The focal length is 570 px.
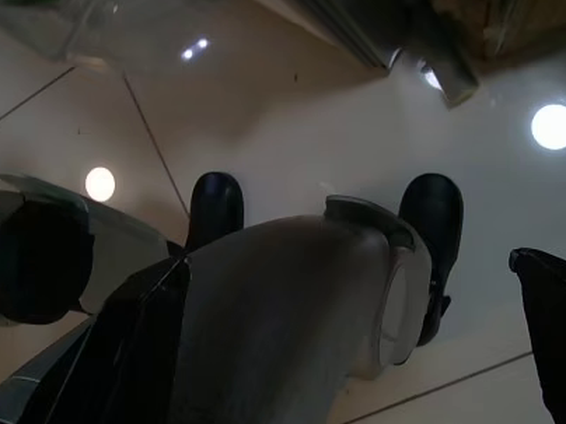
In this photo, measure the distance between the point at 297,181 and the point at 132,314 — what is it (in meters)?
0.551

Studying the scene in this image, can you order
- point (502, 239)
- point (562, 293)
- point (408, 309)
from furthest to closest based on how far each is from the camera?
point (502, 239) > point (408, 309) > point (562, 293)

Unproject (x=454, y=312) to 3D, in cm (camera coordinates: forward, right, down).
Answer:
(60.2, 18.1, 10.6)

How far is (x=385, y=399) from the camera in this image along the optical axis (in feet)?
2.051

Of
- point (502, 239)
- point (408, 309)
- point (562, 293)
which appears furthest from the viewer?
point (502, 239)

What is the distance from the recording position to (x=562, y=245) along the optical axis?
1.863ft

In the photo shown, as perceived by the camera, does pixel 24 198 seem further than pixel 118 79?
No

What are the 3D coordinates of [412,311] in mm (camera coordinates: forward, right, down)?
(375, 85, 65)

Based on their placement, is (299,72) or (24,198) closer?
(24,198)

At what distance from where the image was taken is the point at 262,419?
14.0cm

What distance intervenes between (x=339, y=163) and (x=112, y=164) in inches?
11.40

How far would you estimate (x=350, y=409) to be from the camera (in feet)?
2.093

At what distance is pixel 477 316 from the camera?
0.595 metres

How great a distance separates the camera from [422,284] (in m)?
0.390

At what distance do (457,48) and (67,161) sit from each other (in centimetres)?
49.6

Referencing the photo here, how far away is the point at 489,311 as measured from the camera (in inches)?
23.27

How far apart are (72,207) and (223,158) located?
0.277m

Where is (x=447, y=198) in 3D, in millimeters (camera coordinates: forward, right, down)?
(575, 168, -15)

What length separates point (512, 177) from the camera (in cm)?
57.9

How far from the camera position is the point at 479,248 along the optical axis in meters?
0.591

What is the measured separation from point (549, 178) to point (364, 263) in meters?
0.398

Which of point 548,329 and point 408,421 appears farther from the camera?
point 408,421

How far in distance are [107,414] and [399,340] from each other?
0.292m
